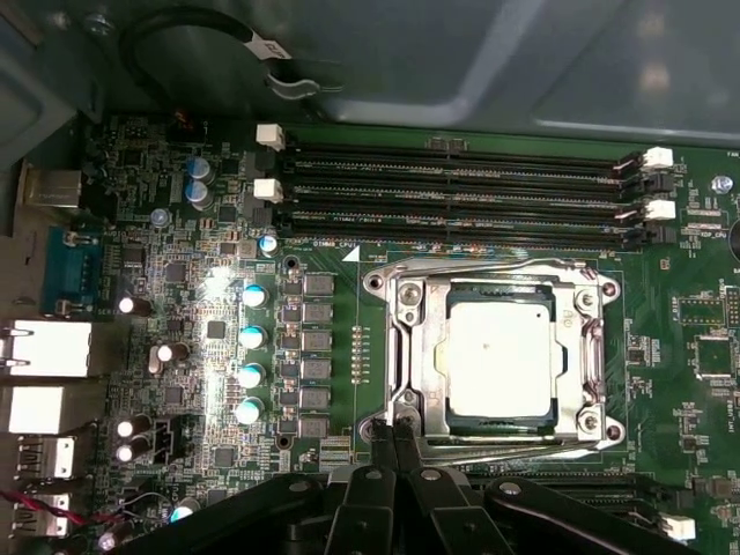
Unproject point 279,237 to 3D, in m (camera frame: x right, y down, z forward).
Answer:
(-0.034, -0.019, 0.175)

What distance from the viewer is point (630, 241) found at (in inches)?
7.16

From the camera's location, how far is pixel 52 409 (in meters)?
0.14

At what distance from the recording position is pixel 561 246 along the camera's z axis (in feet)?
0.60

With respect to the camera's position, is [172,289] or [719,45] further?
[172,289]

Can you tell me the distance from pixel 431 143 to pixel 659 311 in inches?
4.58

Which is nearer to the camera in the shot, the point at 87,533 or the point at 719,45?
the point at 719,45

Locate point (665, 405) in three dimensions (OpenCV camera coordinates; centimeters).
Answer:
(12.0, 4.8, 18.3)

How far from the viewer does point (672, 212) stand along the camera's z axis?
172mm

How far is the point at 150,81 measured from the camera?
0.15 m

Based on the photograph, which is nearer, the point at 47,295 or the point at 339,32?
the point at 339,32

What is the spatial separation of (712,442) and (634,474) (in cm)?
3.7

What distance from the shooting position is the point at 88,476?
0.530ft

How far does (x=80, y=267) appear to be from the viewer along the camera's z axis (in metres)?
0.16

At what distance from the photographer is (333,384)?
0.17 meters

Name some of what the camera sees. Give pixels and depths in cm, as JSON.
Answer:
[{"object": "motherboard", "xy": [185, 289], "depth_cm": 17.4}]

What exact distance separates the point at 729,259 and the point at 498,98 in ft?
0.40

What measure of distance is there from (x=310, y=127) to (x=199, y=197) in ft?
0.17
